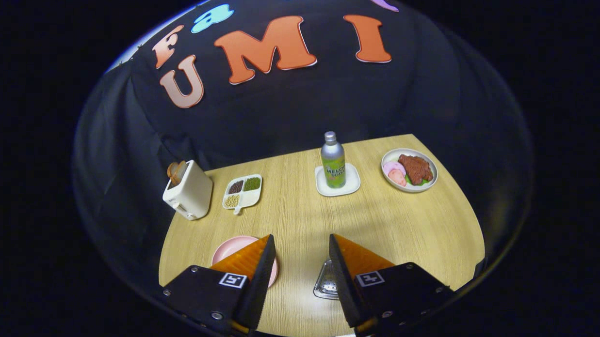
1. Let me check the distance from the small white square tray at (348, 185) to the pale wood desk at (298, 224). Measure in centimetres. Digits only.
20.3
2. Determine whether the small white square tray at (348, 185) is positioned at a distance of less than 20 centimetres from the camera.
No.
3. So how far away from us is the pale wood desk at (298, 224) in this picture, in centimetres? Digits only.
41.4
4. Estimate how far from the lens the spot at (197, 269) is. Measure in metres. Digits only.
0.060
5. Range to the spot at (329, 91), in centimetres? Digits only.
54.7
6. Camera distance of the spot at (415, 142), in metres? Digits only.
0.558
